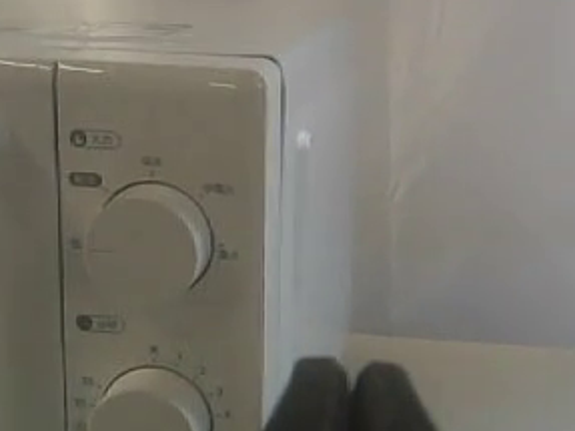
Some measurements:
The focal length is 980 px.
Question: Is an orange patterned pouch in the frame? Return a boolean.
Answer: False

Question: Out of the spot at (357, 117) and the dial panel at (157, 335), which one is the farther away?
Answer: The spot at (357, 117).

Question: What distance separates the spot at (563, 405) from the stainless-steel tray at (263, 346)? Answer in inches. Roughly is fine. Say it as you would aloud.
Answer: Not in the image.

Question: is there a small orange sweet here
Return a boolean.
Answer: False

